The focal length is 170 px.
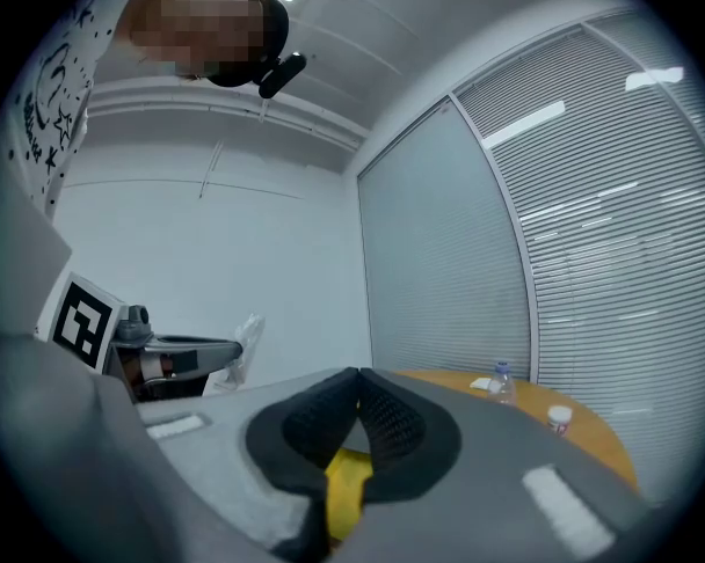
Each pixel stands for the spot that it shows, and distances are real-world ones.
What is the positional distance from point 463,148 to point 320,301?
1464 mm

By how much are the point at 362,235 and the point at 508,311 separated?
47.92 inches

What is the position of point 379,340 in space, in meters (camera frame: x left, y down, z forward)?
(-0.208, 0.452, 1.300)

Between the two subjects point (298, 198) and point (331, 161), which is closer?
point (298, 198)

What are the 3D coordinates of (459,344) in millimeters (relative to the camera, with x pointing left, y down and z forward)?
(-550, 328, 786)

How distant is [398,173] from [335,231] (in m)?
0.78

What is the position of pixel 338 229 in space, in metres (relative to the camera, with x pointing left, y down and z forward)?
(0.145, -0.509, 1.686)

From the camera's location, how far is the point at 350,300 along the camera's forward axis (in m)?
1.58

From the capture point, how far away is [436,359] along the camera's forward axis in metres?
0.89

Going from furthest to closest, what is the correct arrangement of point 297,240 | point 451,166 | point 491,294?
point 297,240
point 451,166
point 491,294

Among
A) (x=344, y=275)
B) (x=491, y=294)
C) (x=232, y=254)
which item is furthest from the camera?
(x=344, y=275)

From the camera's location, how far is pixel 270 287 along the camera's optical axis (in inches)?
50.01

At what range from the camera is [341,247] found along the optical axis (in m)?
1.66

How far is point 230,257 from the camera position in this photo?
1163 millimetres

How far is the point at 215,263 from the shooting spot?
3.611 ft

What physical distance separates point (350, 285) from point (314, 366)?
2.505 ft

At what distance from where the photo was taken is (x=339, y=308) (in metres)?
1.51

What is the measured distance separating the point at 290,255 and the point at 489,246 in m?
1.36

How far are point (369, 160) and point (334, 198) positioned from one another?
1.752 feet

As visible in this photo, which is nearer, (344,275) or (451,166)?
(451,166)

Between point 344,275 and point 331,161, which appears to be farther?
point 331,161

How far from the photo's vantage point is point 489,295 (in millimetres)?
680

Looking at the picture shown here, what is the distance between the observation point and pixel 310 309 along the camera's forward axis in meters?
1.38
